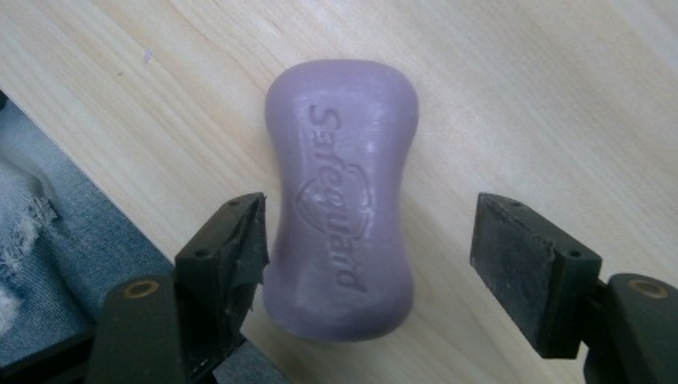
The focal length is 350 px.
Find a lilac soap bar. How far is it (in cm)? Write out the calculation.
Pixel: (342, 106)
Endpoints: (339, 340), (341, 60)
Size in pixels = √((341 - 339)² + (340 - 60)²) = 280 px
Physical size ≈ 8.8 cm
Distance = focal length × physical size / size in pixels = 350 × 8.8 / 280 = 11.0 cm
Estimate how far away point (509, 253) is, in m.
0.09
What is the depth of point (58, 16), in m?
0.14
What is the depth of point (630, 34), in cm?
13.4
